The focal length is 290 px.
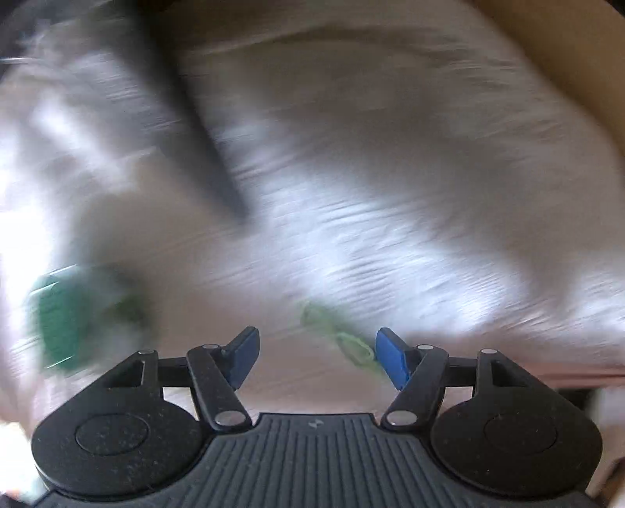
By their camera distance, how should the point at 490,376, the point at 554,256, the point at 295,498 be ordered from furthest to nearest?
the point at 554,256 > the point at 490,376 > the point at 295,498

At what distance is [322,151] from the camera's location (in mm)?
142

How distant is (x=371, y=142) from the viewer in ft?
0.457

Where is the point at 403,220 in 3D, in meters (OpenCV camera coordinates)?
(0.047, -0.020, 0.143)

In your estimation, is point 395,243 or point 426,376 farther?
point 395,243

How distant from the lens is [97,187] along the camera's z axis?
13.5 centimetres

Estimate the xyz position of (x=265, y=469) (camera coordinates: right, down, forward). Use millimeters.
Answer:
(-8, 35, 39)

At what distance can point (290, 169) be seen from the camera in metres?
0.145

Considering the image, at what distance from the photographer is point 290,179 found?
145 mm

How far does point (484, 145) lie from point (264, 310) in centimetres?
15.6

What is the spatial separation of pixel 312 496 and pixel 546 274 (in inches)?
7.15

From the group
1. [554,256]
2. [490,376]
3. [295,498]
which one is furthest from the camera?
[554,256]

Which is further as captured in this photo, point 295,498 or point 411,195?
point 411,195

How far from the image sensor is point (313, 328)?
151mm

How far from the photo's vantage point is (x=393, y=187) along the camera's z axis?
0.141 meters

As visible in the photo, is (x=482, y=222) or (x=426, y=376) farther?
(x=482, y=222)

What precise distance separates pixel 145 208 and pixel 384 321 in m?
0.145

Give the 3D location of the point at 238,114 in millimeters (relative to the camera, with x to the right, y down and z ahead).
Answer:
(-40, -80, 142)

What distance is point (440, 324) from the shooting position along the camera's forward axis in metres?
0.142

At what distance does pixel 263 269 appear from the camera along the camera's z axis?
151mm

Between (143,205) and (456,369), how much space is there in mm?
166

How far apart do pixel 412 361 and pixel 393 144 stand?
4.22 inches

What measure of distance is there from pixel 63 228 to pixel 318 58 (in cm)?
18.7
